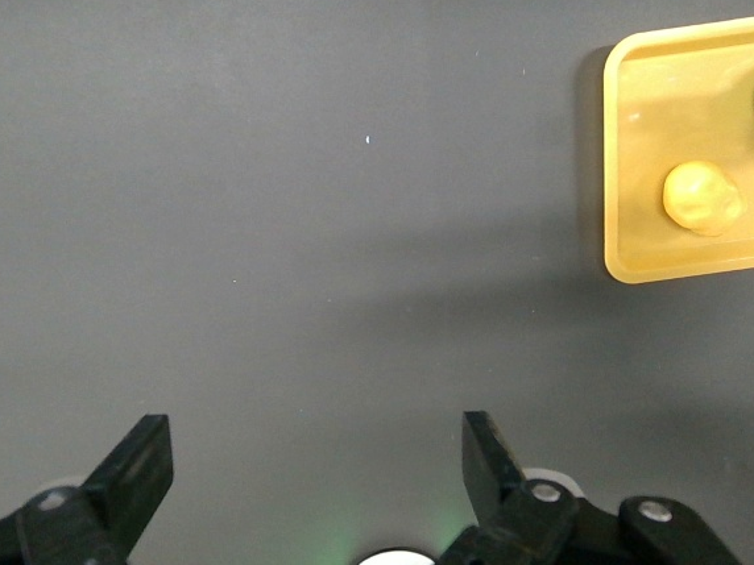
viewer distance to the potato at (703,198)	20in
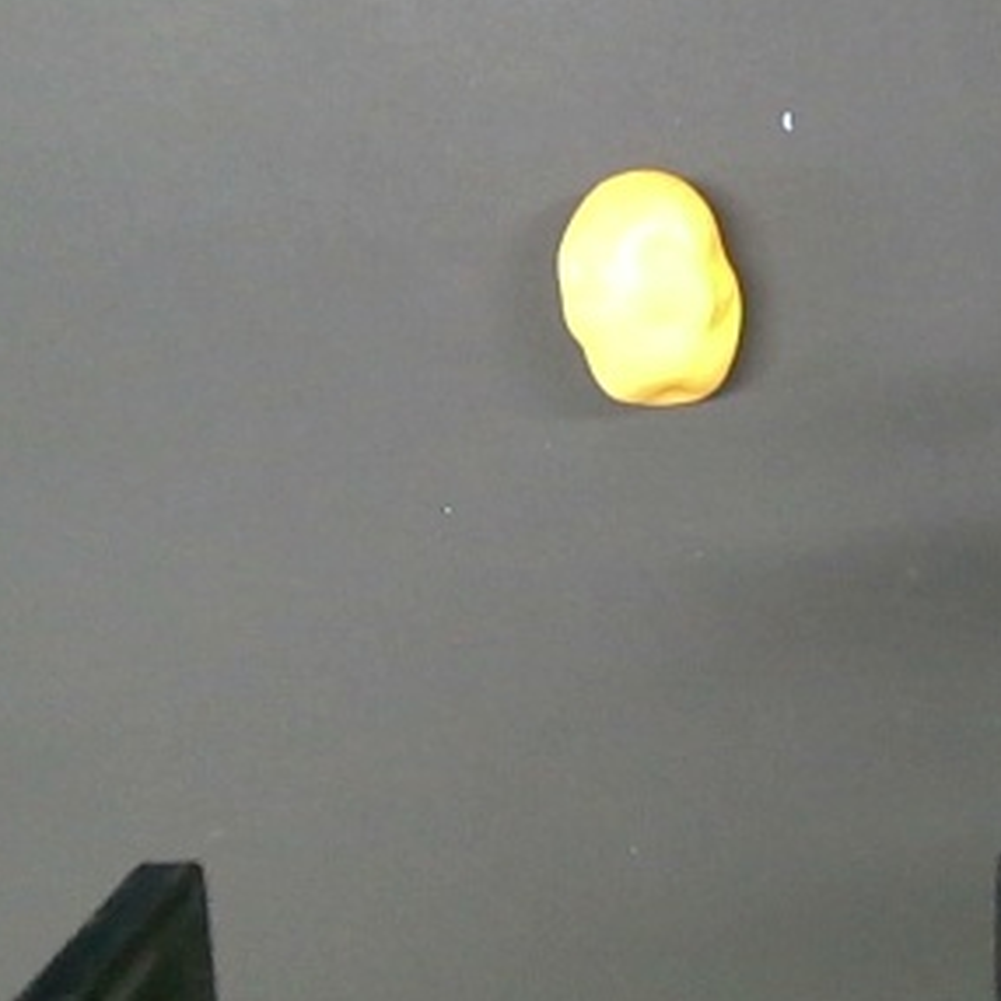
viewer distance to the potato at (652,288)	20in
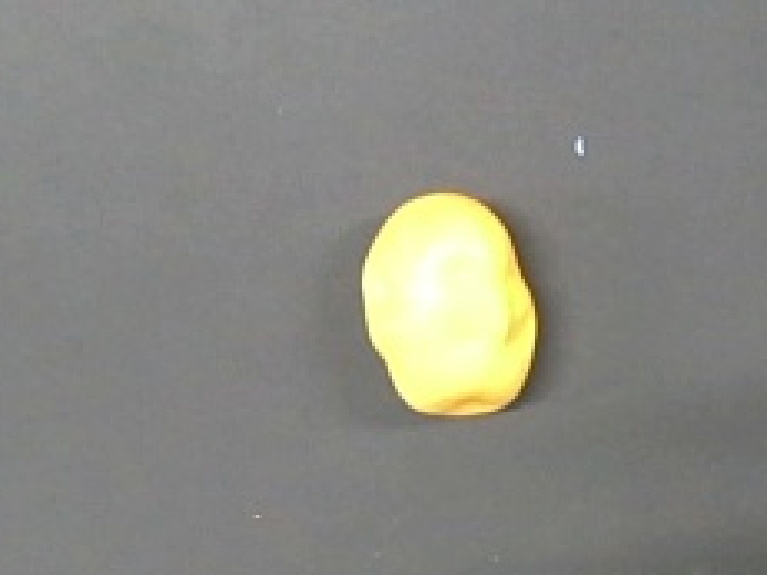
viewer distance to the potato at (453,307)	20in
